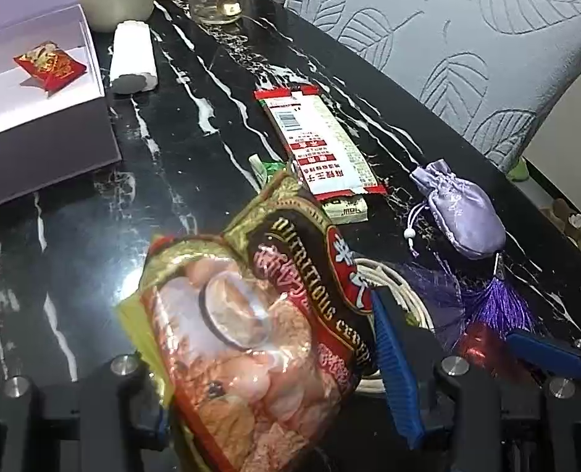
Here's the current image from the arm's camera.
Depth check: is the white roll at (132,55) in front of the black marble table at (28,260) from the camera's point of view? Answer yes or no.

no

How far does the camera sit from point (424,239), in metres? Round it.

0.25

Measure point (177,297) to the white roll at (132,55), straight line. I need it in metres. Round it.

0.33

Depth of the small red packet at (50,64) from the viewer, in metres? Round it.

0.28

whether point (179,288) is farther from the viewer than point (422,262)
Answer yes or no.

no

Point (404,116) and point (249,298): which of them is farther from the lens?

point (404,116)

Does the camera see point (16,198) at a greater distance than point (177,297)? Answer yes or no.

yes

